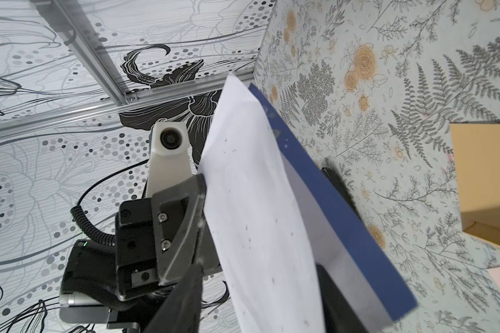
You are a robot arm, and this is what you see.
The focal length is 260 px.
> How far do the fingertips need to slide left or right to match up with the paper located at 262,236 (cm)? Leave out the unit. Use signs: + is right.
+0.3
> Does the TCP fall short of the paper located at 262,236 after 5cm along its heading?
No.
